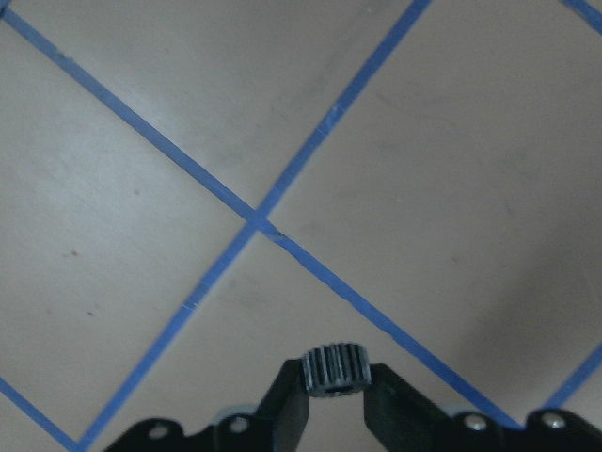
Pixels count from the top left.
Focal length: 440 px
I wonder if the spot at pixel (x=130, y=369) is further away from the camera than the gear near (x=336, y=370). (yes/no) Yes
